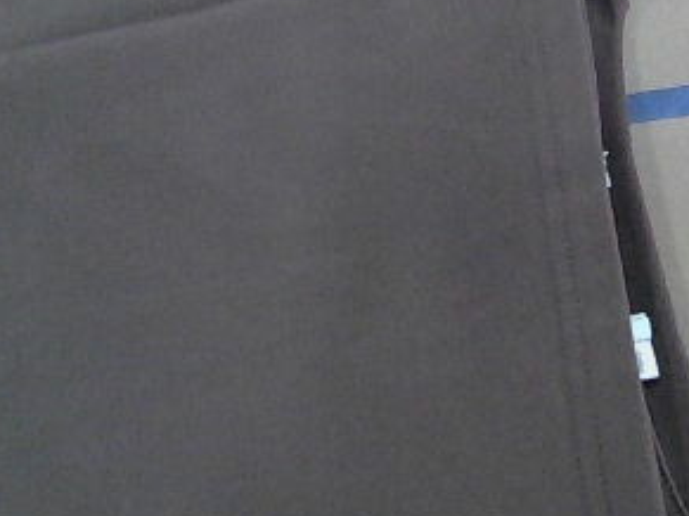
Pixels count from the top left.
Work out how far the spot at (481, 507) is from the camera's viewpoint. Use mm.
296

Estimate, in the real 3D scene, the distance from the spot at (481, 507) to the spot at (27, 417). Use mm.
153

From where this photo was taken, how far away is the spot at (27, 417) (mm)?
364

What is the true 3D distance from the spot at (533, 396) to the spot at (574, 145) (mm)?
76

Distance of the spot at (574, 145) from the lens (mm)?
319

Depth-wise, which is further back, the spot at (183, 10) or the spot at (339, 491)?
spot at (183, 10)

